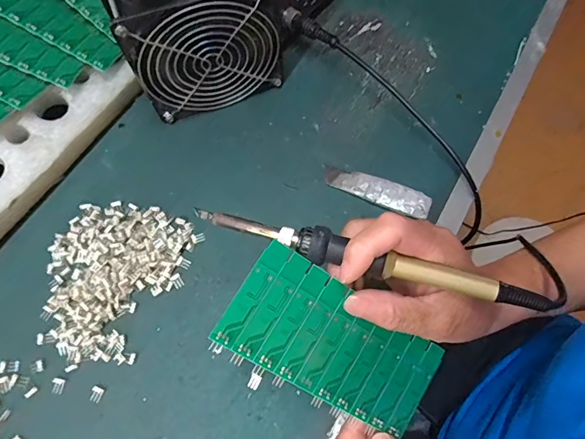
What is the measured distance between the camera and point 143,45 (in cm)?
30.8

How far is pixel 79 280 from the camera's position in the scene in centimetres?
33.9

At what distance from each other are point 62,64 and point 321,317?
297 mm

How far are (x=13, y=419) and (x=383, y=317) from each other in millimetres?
270

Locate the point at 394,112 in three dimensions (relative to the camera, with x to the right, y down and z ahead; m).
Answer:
(0.097, -0.101, 0.393)

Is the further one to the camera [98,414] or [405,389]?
[98,414]

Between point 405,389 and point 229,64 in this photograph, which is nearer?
point 405,389

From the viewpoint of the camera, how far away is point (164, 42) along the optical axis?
313 millimetres

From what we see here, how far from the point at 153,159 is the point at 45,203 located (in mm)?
92

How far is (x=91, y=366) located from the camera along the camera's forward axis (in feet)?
1.070

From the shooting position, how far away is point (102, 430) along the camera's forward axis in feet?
1.031

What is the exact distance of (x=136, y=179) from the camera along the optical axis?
37.8cm

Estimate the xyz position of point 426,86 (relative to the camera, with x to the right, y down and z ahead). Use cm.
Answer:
(13.2, -13.1, 40.4)

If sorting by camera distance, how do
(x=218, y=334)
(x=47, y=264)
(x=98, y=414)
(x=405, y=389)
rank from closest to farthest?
(x=218, y=334) < (x=405, y=389) < (x=98, y=414) < (x=47, y=264)

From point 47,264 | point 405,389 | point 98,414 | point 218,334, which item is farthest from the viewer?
point 47,264

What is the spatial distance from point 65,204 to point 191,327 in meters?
0.150

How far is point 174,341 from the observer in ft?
1.089

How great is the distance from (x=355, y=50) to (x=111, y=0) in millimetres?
225

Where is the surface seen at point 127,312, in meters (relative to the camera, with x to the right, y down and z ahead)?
(-0.125, 0.071, 0.337)

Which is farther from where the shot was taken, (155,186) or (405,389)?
(155,186)

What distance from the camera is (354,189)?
0.366 m

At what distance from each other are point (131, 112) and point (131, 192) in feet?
0.276

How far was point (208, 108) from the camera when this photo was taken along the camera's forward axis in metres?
0.392
